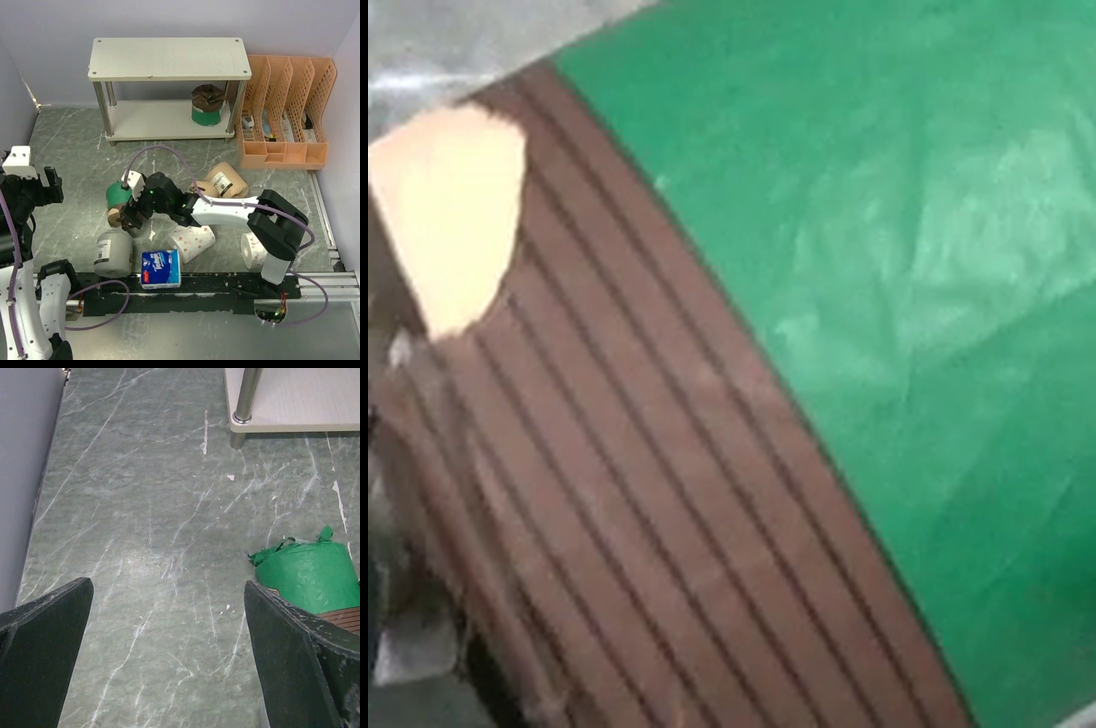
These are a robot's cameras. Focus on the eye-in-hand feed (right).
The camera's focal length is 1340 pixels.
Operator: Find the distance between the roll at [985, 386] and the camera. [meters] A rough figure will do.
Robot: 0.14
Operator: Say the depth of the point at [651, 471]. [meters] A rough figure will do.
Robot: 0.14
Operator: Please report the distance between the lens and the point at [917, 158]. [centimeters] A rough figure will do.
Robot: 14
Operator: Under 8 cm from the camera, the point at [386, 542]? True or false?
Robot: False.
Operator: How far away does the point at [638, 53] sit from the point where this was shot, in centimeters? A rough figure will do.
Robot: 16
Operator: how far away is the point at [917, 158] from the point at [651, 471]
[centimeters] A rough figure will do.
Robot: 4
